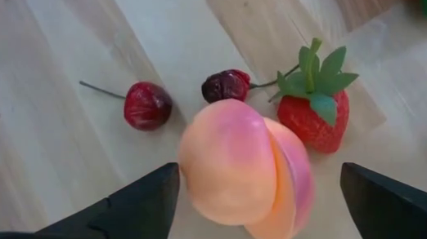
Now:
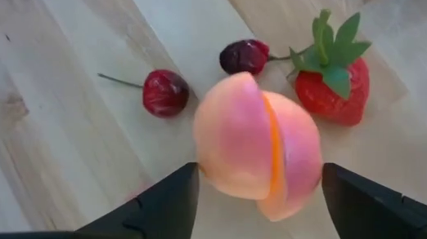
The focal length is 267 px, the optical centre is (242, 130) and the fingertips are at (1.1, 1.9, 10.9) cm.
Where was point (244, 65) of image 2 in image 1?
[227, 94]
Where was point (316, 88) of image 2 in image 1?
[302, 113]
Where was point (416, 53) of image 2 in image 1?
[394, 85]
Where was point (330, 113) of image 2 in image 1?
[313, 139]
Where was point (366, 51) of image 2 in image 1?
[352, 83]
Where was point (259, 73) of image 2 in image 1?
[243, 99]
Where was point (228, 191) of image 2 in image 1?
[213, 215]
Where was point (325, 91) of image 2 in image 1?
[311, 117]
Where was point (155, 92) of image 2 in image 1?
[138, 104]
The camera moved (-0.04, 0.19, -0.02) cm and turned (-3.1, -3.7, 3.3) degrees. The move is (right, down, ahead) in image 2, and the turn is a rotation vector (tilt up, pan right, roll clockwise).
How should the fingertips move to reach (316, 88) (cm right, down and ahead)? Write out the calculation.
Same point in image 1: (302, 113)
Lens distortion: small
Without the rotation = (302, 113) rotated by (3.1, 3.7, -3.3) degrees = (319, 94)
Shift in y = 94 − 88 = 6 px, too small to triangulate
Depth ≈ 11.6 cm
Right of the camera = (x − centre x) × depth ÷ focal length = (316 − 242) × 11.6 ÷ 267 = 3.2 cm
Down from the camera = (y − centre y) × depth ÷ focal length = (88 − 130) × 11.6 ÷ 267 = -1.8 cm
From the fingertips = (right, down, depth) − fingertips = (3.2, -1.8, 11.6) − (1.1, 1.9, 10.9) = (2.1, -3.7, 0.7) cm
Between the fingers? no
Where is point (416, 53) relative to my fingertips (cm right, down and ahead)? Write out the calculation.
Same point in image 1: (394, 85)
Lens distortion: small
Without the rotation = (394, 85) rotated by (3.1, 3.7, -3.3) degrees = (416, 58)
Shift in y = 58 − 53 = 5 px, too small to triangulate
Depth ≈ 13.2 cm
Right of the camera ≈ 8.8 cm
Down from the camera ≈ -3.9 cm
From the fingertips = (right, down, depth) − fingertips = (8.8, -3.9, 13.2) − (1.1, 1.9, 10.9) = (7.7, -5.8, 2.3) cm
Between the fingers? no
